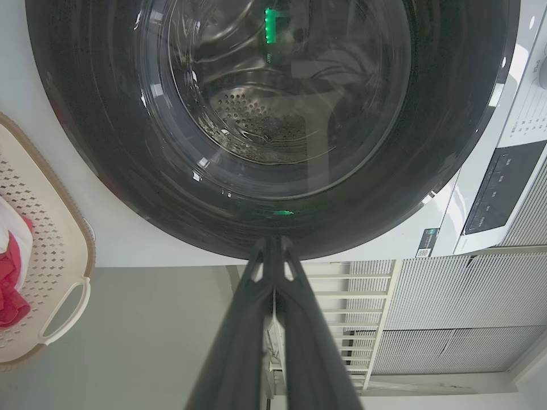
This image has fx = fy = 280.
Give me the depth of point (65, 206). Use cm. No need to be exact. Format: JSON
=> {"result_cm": 43}
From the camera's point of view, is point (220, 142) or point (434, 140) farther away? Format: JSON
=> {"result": "point (220, 142)"}
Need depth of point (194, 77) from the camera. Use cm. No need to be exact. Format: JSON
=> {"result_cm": 37}
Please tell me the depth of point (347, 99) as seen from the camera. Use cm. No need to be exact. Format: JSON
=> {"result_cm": 37}
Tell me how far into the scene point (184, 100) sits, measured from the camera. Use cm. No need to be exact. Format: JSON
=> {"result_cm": 38}
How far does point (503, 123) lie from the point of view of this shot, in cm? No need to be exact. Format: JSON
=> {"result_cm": 37}
